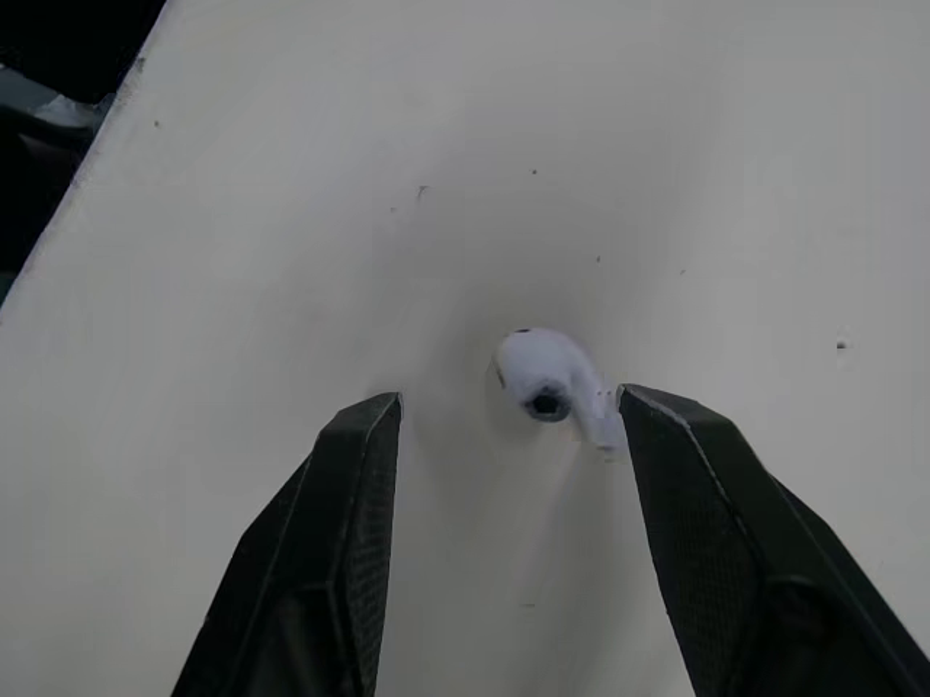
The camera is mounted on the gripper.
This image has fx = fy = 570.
How long does the white earbud measure from end to end, in inches? Tell me briefly. The estimate for the length of the white earbud is 1.2 inches.
Teleop here, how wide is the white earbud so I can set the jaws, in inches? Tell me briefly. The width of the white earbud is 0.6 inches.
Distance of the white earbud from the lens, in inches? Tell me briefly. The estimated depth of the white earbud from the camera is 4.2 inches.
